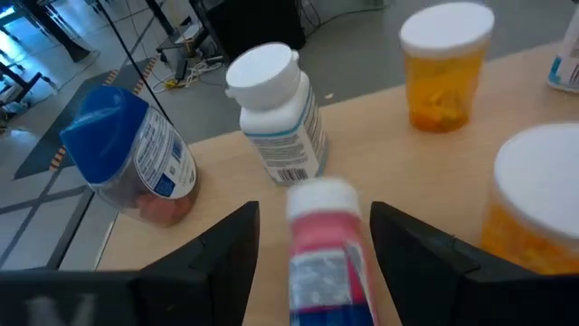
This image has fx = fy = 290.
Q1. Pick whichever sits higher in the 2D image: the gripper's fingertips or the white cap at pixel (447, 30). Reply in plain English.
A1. The white cap at pixel (447, 30) is higher in the 2D image.

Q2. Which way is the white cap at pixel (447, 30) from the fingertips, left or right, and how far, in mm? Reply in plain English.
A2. Seen from the wrist camera, the white cap at pixel (447, 30) is offset from the fingertips by 71mm to the right.

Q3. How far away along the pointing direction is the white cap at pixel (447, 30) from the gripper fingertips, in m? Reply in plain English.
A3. Looking down the gripper's axis, the fingertips are behind the white cap at pixel (447, 30) by 0.071m.

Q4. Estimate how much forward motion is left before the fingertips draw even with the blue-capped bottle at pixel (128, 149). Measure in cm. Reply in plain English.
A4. The approach-axis offset between the TCP and the blue-capped bottle at pixel (128, 149) is 6.7cm.

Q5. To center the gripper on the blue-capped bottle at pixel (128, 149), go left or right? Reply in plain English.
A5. With respect to the fingers, the blue-capped bottle at pixel (128, 149) is located on the left.

